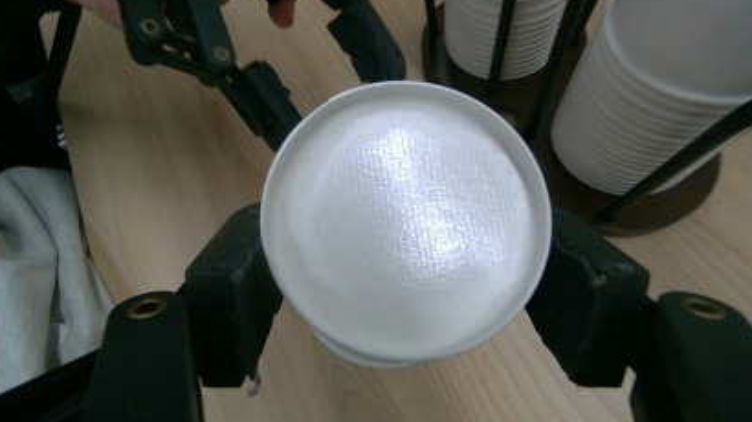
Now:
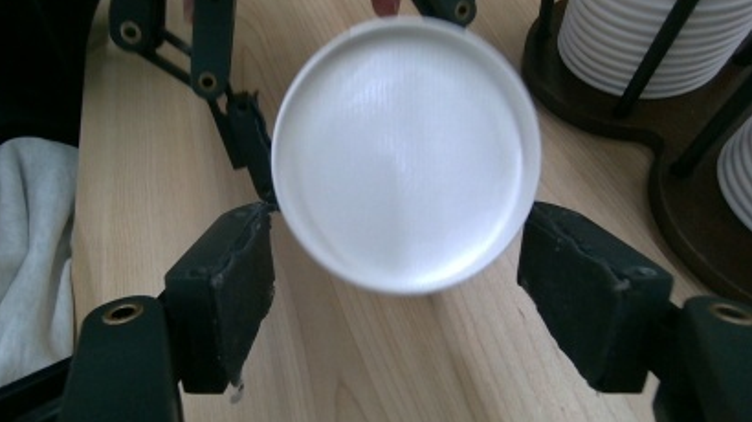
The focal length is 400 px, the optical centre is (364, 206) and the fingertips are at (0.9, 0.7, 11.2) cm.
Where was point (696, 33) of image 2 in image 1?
[524, 23]
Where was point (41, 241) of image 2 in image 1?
[68, 243]
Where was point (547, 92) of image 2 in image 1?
[440, 79]
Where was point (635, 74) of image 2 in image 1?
[492, 61]
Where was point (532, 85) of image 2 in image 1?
[429, 74]
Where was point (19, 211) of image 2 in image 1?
[36, 224]
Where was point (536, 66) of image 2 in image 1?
[431, 59]
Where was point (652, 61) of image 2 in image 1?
[499, 48]
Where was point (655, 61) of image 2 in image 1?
[502, 47]
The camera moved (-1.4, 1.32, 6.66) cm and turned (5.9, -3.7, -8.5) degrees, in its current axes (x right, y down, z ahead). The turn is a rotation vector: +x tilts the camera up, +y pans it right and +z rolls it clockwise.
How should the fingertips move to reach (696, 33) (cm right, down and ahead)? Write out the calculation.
In image 1: (524, 23)
Lens distortion: small
With the camera's turn undone = (524, 23) rotated by (-5.9, 3.7, 8.5) degrees = (570, 93)
Shift in x = 570 − 696 = -126 px
Pixels from centre = 570 − 364 = 206 px
Depth = (focal length × move right − pixels from centre × move ahead) / shift = (400 × (-1.4) − 206 × 6.66) / (-126) = (-560 − 1371.96) / (-126) = -1931.96 / (-126) = 15.3 cm
Right of the camera = (x − centre x) × depth / focal length = (696 − 364) × 15.3 / 400 = 12.7 cm
Down from the camera = (y − centre y) × depth / focal length = (33 − 206) × 15.3 / 400 = -6.6 cm
From the fingertips = (right, down, depth) − fingertips = (12.7, -6.6, 15.3) − (0.9, 0.7, 11.2) = (11.8, -7.3, 4.1) cm
Between the fingers? no
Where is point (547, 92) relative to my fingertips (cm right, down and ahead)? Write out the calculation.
In image 1: (440, 79)
Lens distortion: small
With the camera's turn undone = (440, 79) rotated by (-5.9, 3.7, 8.5) degrees = (480, 136)
Shift in x = 480 − 547 = -67 px
Pixels from centre = 480 − 364 = 116 px
Depth = (focal length × move right − pixels from centre × move ahead) / shift = (400 × (-1.4) − 116 × 6.66) / (-67) = (-560 − 772.56) / (-67) = -1332.56 / (-67) = 19.9 cm
Right of the camera = (x − centre x) × depth / focal length = (547 − 364) × 19.9 / 400 = 9.1 cm
Down from the camera = (y − centre y) × depth / focal length = (92 − 206) × 19.9 / 400 = -5.7 cm
From the fingertips = (right, down, depth) − fingertips = (9.1, -5.7, 19.9) − (0.9, 0.7, 11.2) = (8.2, -6.4, 8.7) cm
Between the fingers? no
